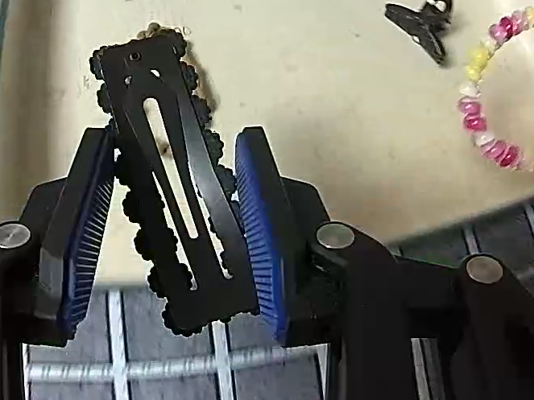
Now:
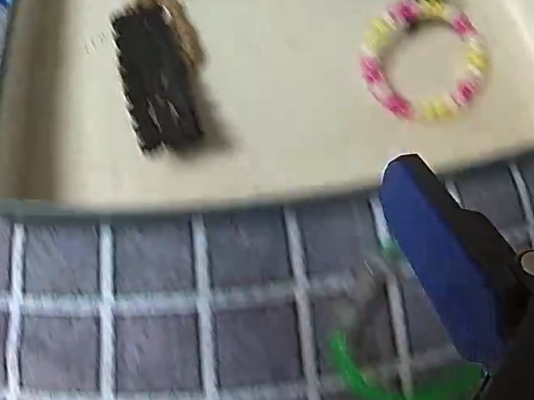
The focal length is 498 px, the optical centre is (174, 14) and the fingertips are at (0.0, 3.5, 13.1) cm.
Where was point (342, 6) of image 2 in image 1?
[347, 32]
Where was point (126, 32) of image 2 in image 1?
[124, 67]
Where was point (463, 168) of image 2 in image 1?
[480, 212]
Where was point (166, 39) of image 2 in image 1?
[171, 78]
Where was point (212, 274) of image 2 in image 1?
[229, 335]
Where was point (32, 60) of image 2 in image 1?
[22, 100]
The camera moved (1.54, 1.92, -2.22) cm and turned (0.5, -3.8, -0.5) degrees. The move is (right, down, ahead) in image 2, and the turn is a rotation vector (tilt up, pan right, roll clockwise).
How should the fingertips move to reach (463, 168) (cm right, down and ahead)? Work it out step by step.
Same point in image 1: (480, 212)
Lens distortion: too large to triangulate
Depth: about 18.5 cm
Right of the camera: about 12.7 cm
Down from the camera: about 6.8 cm
From the fingertips = (right, down, depth) - fingertips = (12.7, 6.8, 18.5) - (0.0, 3.5, 13.1) = (12.7, 3.3, 5.4) cm
If I closed now, would that point be between the fingertips? no
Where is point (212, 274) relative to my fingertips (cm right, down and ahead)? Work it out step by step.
Same point in image 1: (229, 335)
Lens distortion: too large to triangulate
Depth: about 18.4 cm
Right of the camera: about 1.5 cm
Down from the camera: about 10.6 cm
From the fingertips = (right, down, depth) - fingertips = (1.5, 10.6, 18.4) - (0.0, 3.5, 13.1) = (1.5, 7.1, 5.3) cm
If I closed now, would that point be between the fingertips? no
